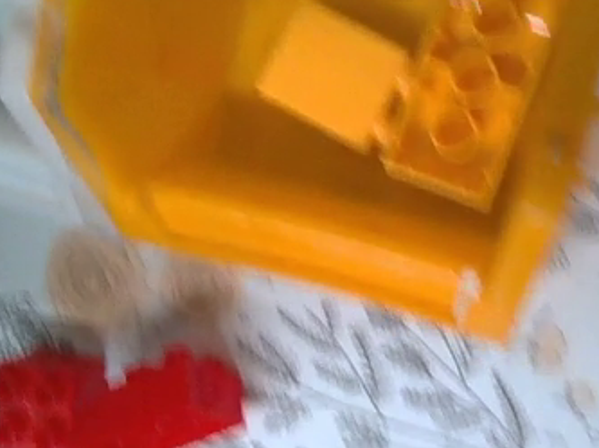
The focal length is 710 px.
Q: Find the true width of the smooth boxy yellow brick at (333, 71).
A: ~3.7 centimetres
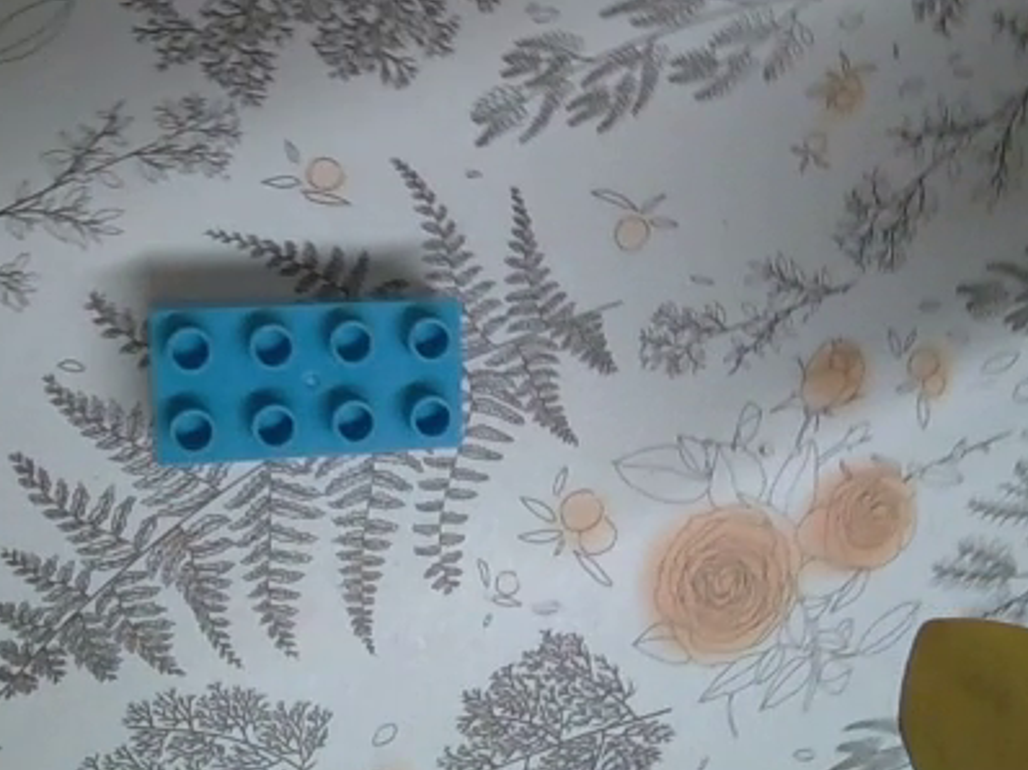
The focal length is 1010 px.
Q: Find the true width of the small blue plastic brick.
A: ~3.1 centimetres
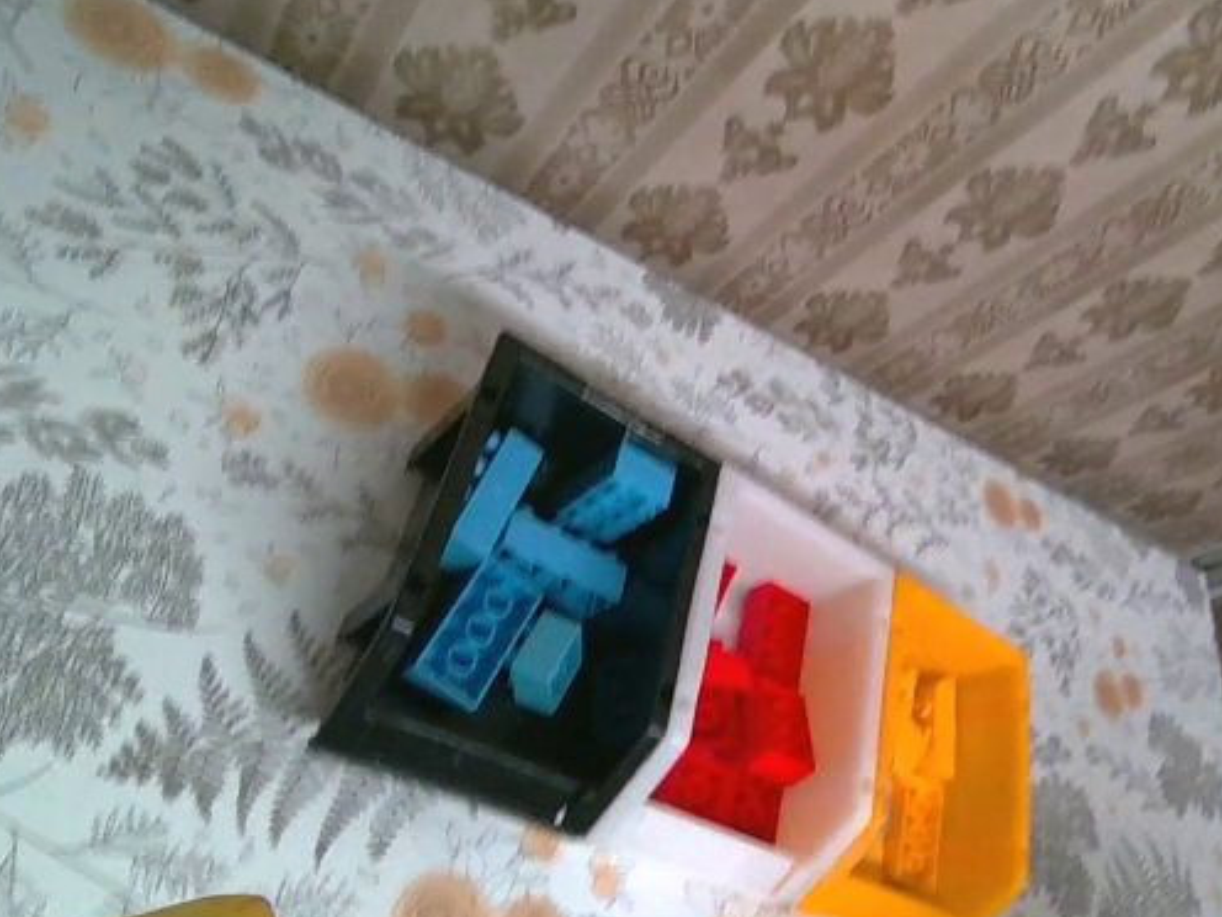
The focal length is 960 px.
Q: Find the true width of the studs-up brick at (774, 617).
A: ~3.6 centimetres
